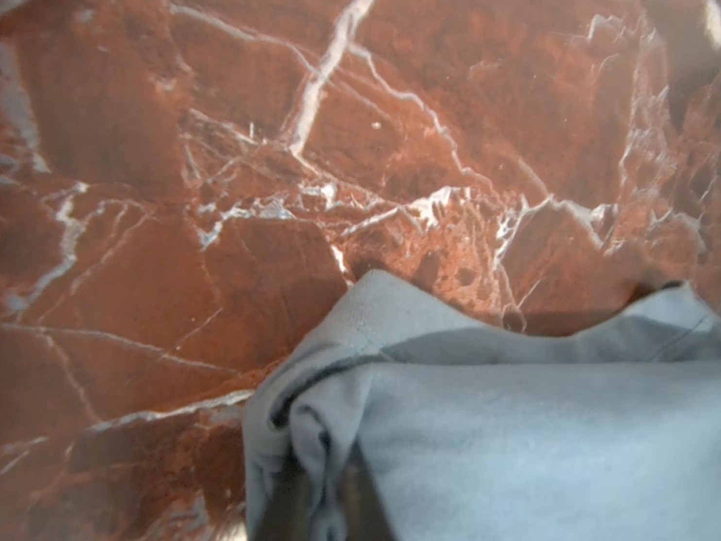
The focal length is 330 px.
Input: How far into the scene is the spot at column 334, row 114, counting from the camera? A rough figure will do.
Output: about 11 centimetres
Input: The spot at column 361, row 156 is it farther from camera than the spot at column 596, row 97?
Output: no
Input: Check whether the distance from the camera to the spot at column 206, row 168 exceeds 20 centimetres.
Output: no
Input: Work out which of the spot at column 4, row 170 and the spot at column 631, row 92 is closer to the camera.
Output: the spot at column 4, row 170
